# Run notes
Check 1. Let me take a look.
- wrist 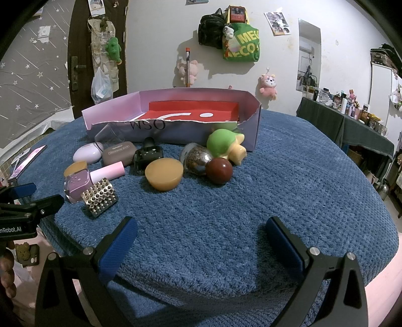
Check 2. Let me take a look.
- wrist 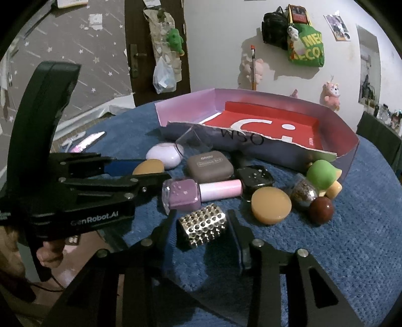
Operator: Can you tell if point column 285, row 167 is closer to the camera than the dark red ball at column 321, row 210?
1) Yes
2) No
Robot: 2) No
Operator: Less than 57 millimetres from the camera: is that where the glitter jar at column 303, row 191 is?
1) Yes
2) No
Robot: 2) No
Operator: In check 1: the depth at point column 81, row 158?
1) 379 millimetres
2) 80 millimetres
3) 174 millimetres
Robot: 3) 174 millimetres
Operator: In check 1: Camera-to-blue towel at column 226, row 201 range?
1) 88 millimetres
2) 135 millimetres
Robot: 2) 135 millimetres
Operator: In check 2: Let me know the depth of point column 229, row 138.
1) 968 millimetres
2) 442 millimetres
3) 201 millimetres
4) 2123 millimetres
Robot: 3) 201 millimetres
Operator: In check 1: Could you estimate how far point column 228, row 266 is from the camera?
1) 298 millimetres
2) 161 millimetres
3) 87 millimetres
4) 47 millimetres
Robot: 3) 87 millimetres
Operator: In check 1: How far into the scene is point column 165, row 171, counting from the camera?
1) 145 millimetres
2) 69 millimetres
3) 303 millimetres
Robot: 1) 145 millimetres
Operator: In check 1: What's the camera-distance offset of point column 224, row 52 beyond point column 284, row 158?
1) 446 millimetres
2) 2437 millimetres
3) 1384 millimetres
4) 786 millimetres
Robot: 4) 786 millimetres
